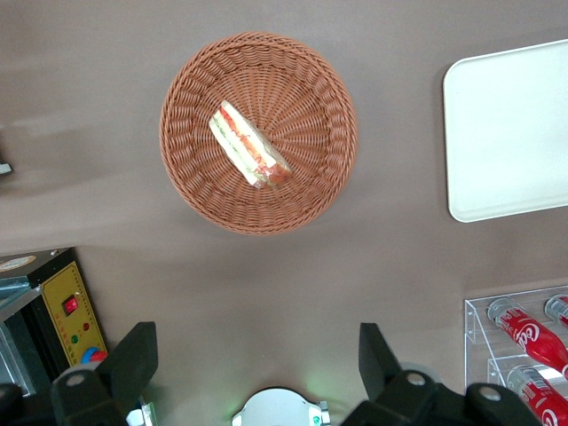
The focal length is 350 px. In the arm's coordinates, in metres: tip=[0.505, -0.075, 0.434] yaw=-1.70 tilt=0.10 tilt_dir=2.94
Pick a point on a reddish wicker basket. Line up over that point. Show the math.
Reddish wicker basket: at (191, 169)
Spot straight below the gripper: (278, 183)
Error right in the image ≈ -0.139 m
Error up in the image ≈ 0.027 m
Image right, in the arm's axes = (cos(yaw), sin(yaw)) = (cos(-1.70), sin(-1.70)) = (-0.129, -0.992)
Image up, in the arm's axes = (-sin(yaw), cos(yaw)) = (0.992, -0.129)
Move = error right * image right + error up * image up = -0.139 * (-0.129, -0.992) + 0.027 * (0.992, -0.129) = (0.045, 0.134) m
New position = tip + move = (0.505, -0.075) + (0.045, 0.134) = (0.550, 0.059) m
Length of the move = sqrt(0.045^2 + 0.134^2) = 0.141 m
Lined up to begin with (within 0.02 m)? 0.141 >= 0.02, so no
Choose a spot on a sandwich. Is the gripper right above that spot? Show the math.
Sandwich: at (248, 147)
Spot straight below the gripper: (278, 183)
Error right in the image ≈ -0.039 m
Error up in the image ≈ 0.064 m
Image right, in the arm's axes = (cos(yaw), sin(yaw)) = (cos(-1.70), sin(-1.70)) = (-0.129, -0.992)
Image up, in the arm's axes = (-sin(yaw), cos(yaw)) = (0.992, -0.129)
Move = error right * image right + error up * image up = -0.039 * (-0.129, -0.992) + 0.064 * (0.992, -0.129) = (0.069, 0.030) m
New position = tip + move = (0.505, -0.075) + (0.069, 0.030) = (0.574, -0.045) m
Length of the move = sqrt(0.069^2 + 0.030^2) = 0.075 m
Lined up (within 0.02 m)? 0.075 >= 0.02, so no
